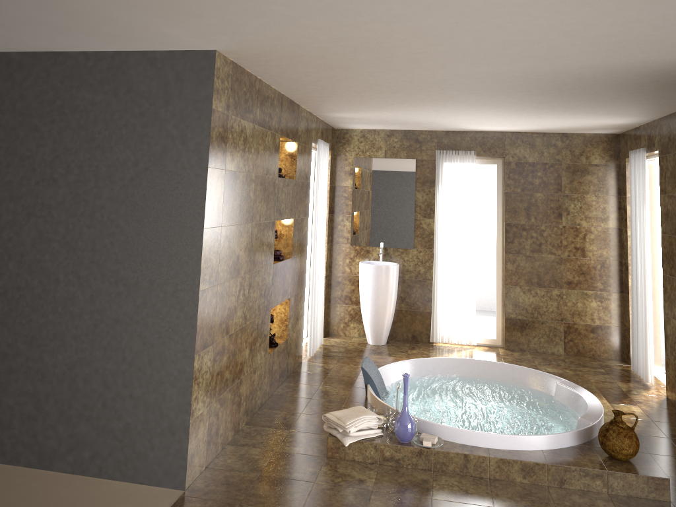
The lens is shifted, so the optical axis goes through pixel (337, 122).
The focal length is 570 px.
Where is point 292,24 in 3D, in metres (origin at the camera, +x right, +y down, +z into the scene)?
(-0.23, -0.50, 2.90)

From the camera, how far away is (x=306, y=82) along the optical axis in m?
4.35

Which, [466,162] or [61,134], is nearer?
[61,134]

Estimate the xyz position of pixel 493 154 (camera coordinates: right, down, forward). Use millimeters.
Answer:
(1852, 380, 6797)

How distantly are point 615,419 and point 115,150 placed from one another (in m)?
3.50

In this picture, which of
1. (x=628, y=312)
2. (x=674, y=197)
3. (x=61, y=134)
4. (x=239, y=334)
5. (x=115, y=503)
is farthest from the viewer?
(x=628, y=312)

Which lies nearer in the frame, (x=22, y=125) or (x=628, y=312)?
(x=22, y=125)

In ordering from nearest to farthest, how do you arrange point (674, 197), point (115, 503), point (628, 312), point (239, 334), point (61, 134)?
point (115, 503) < point (61, 134) < point (239, 334) < point (674, 197) < point (628, 312)

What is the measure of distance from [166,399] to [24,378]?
0.92 metres

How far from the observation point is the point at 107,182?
3488 millimetres

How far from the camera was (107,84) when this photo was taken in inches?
141

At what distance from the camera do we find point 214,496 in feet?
10.2

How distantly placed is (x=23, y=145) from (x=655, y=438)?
4836 mm

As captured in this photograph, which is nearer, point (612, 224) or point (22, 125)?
point (22, 125)

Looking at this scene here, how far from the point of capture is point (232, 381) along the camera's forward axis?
3.82 meters

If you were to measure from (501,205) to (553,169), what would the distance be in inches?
28.9

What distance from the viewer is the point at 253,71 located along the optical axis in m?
4.05

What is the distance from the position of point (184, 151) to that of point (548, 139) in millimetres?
4722

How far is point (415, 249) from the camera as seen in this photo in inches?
268

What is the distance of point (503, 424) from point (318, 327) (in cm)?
252

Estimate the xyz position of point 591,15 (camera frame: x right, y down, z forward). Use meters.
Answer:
(1.14, -0.48, 2.57)

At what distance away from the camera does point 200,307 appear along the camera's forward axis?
10.8 feet

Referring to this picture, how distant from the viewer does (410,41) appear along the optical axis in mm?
3124
